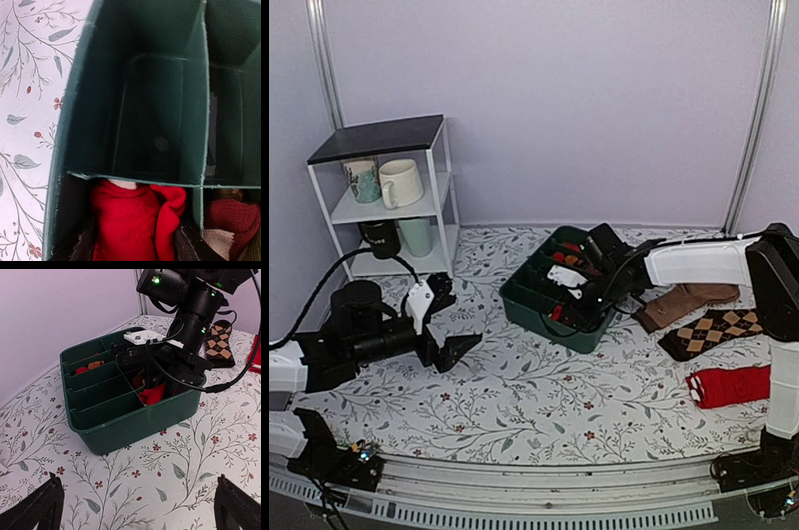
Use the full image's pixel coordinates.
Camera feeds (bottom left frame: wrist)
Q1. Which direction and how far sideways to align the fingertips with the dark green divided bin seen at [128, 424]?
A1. Left by 0.6 inches.

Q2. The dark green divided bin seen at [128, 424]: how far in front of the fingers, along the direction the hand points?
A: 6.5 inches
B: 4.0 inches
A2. A

